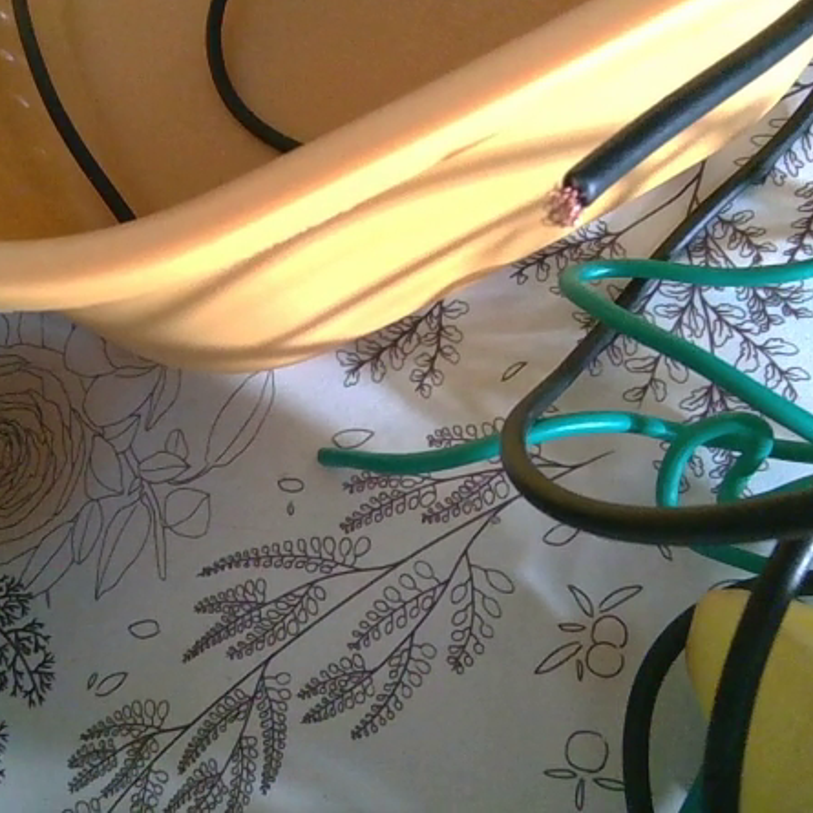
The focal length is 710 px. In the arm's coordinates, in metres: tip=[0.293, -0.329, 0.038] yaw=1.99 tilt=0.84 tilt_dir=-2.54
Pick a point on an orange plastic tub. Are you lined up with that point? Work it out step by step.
Orange plastic tub: pixel (276, 176)
Where the gripper would land if lowered vertically: (357, 637)
Offset right in the picture: about 0.006 m (measured in the arm's xy plane; from this camera angle, the point appears left of the landing spot)
Offset up in the picture: about 0.038 m
Picture right, in the arm's axes = (cos(yaw), sin(yaw)) = (cos(1.99), sin(1.99)) = (-0.407, 0.913)
Picture up, in the arm's axes = (-sin(yaw), cos(yaw)) = (-0.913, -0.407)
Move = offset right * picture right + offset up * picture up = 0.006 * (-0.407, 0.913) + 0.038 * (-0.913, -0.407) = (-0.037, -0.010) m
New position = tip + move = (0.293, -0.329) + (-0.037, -0.010) = (0.256, -0.339) m
Length of the move = sqrt((-0.037)^2 + (-0.010)^2) = 0.038 m
Lined up (within 0.02 m)? 0.038 >= 0.02, so no
